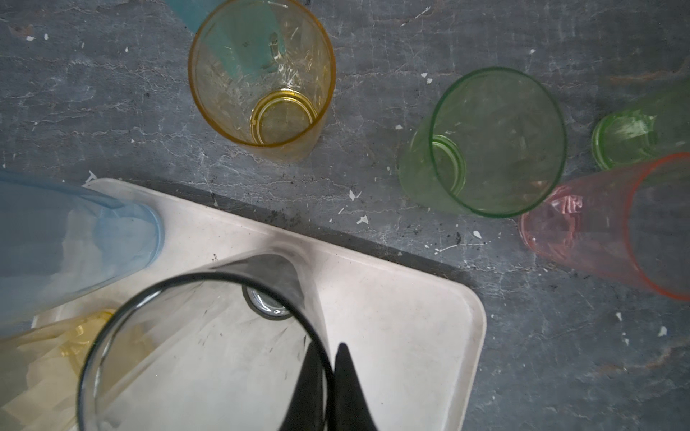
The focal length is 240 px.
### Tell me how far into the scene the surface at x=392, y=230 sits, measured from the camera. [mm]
approximately 230 mm

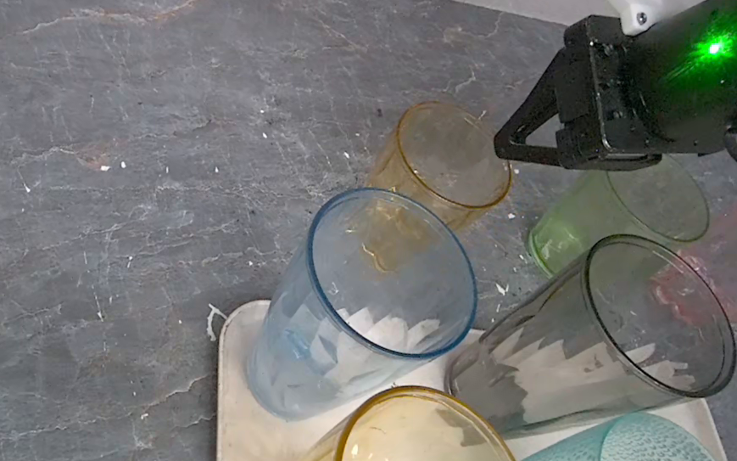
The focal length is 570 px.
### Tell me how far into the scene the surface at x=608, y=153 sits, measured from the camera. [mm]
approximately 340 mm

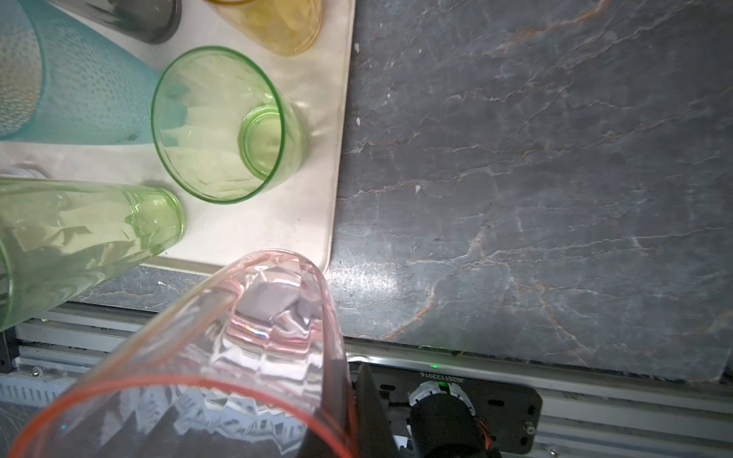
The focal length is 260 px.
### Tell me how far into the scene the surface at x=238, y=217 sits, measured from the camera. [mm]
approximately 258 mm

